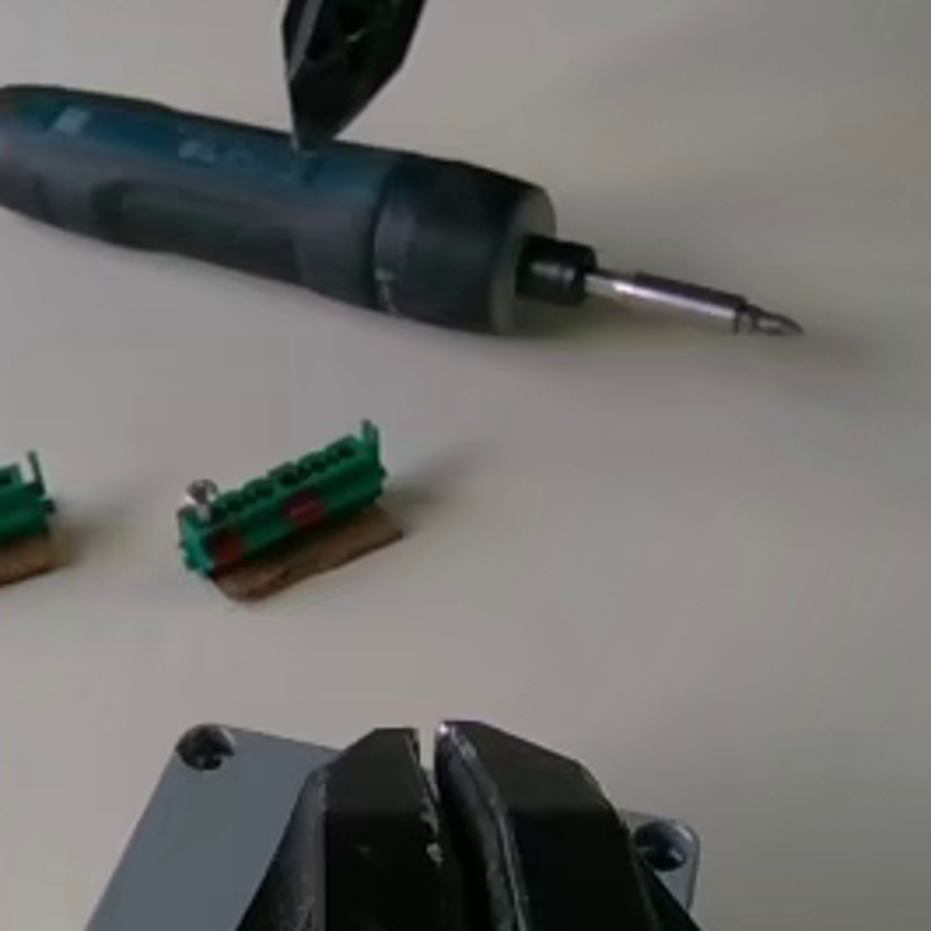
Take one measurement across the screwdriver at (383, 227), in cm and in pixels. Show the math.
Physical size: about 3.6 cm
Edges: (366, 305), (400, 152)
Size in the image = sqrt((400 - 366)^2 + (305 - 152)^2) = 157 px
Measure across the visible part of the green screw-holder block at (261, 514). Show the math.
Physical size: about 4.7 cm
Edges: (184, 551), (381, 459)
Size in the image = sqrt((381 - 184)^2 + (551 - 459)^2) = 217 px
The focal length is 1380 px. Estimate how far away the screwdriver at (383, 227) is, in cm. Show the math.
Depth = focal length * physical size / size in the image = 1380 * 3.6 / 157 = 31.6 cm
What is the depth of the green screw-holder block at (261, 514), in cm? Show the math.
Depth = focal length * physical size / size in the image = 1380 * 4.7 / 217 = 29.9 cm
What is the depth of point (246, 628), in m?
0.277
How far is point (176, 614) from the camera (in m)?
0.282
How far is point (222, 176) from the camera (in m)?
0.330
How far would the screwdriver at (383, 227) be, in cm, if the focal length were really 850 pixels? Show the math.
Depth = focal length * physical size / size in the image = 850 * 3.6 / 157 = 19.5 cm
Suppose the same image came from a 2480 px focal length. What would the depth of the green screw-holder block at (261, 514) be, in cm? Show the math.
Depth = focal length * physical size / size in the image = 2480 * 4.7 / 217 = 53.7 cm
